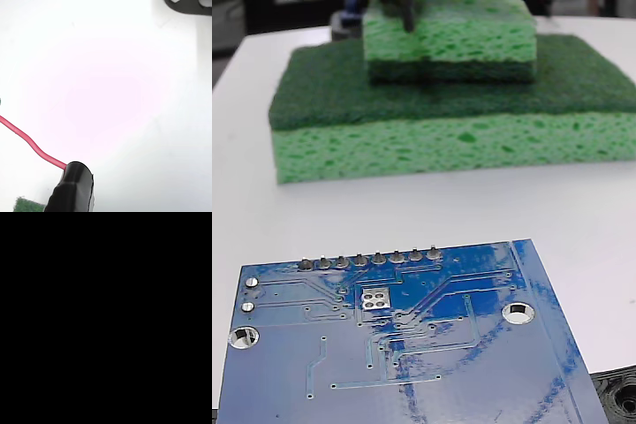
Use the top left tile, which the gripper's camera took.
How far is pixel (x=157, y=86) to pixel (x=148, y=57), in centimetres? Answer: 3.6 centimetres
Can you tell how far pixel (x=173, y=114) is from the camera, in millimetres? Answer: 274 millimetres
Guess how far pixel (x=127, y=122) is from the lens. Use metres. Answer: 0.279 metres
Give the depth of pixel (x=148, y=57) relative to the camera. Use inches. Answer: 12.2 inches
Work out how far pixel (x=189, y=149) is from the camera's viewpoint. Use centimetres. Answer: 25.5 centimetres
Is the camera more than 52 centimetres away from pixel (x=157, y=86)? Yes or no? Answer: no
